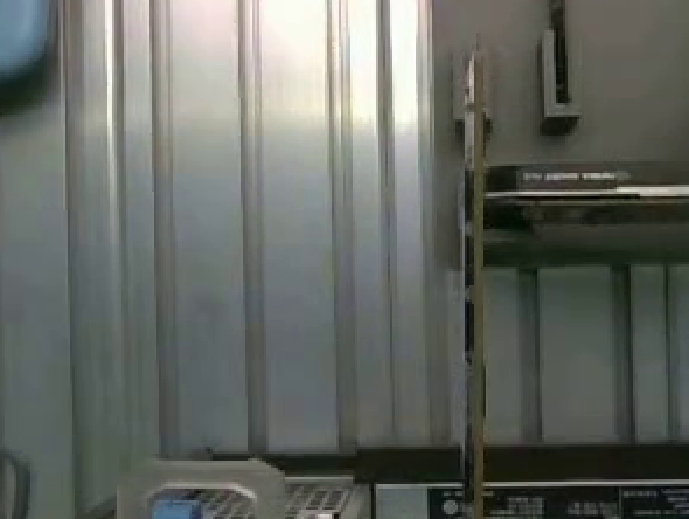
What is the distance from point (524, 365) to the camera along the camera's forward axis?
39.2cm

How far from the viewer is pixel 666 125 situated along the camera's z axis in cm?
37.8

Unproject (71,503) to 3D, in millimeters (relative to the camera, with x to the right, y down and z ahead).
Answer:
(-120, 108, 414)

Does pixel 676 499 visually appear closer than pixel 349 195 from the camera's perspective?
Yes

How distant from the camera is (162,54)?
1.362 feet

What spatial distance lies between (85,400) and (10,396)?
3.4 centimetres

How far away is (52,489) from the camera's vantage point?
41.6cm

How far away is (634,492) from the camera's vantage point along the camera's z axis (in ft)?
1.209

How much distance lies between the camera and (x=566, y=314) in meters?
0.391

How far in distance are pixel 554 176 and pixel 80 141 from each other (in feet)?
0.717

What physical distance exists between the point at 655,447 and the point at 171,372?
0.686 ft

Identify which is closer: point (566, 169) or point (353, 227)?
point (566, 169)

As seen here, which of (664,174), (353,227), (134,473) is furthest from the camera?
(353,227)

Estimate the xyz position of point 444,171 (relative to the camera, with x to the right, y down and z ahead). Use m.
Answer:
(0.044, -0.038, 0.396)

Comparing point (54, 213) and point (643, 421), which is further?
point (54, 213)

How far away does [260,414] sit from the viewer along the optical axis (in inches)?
15.97

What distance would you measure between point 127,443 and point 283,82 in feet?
0.566

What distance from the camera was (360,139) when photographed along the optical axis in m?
0.403

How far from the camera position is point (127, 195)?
416 millimetres

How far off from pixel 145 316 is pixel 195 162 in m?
0.071

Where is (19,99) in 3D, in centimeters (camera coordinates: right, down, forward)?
(-14.5, -7.2, 42.4)

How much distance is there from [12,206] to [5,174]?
0.015m

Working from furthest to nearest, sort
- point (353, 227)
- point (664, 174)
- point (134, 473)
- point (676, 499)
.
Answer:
1. point (353, 227)
2. point (676, 499)
3. point (664, 174)
4. point (134, 473)
